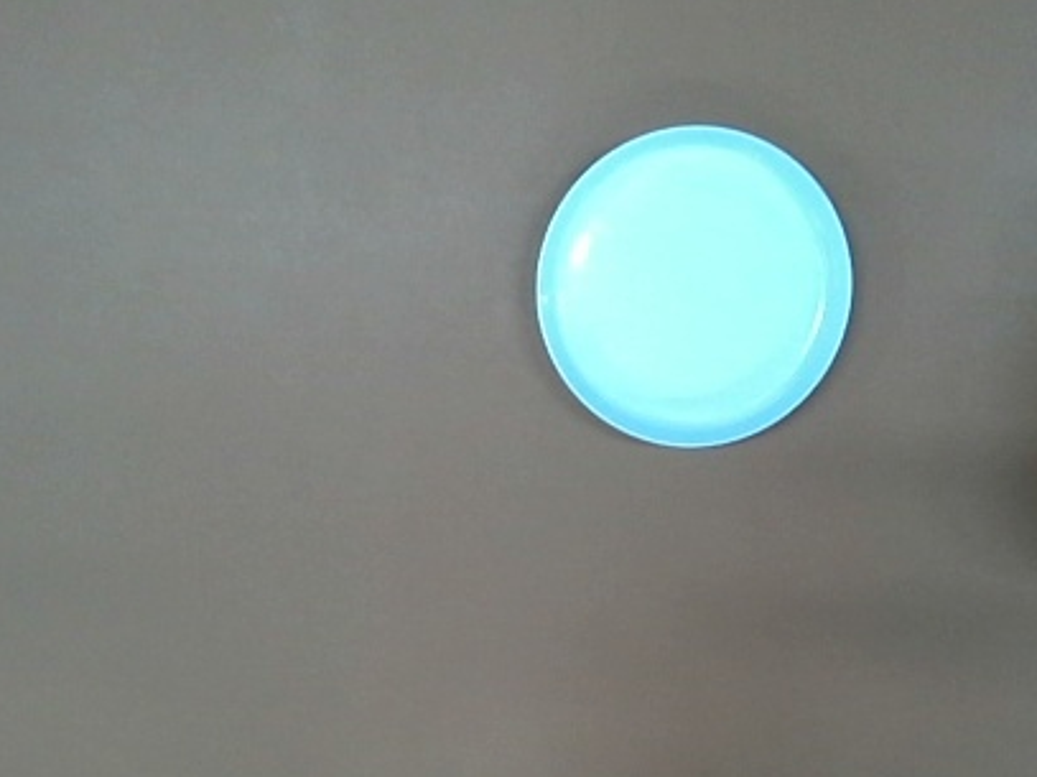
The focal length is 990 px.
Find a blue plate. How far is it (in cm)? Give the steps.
Position in the image: (694, 268)
Edge pixels: (622, 430), (766, 143)
Size in pixels = sqrt((766 - 622)**2 + (430 - 143)**2) = 321 px
Actual size ~ 18.6 cm
Distance from the camera = focal length * actual size / size in pixels = 990 * 18.6 / 321 = 57.4 cm
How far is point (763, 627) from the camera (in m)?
0.645
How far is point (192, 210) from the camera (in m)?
0.606
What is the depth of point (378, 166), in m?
0.595
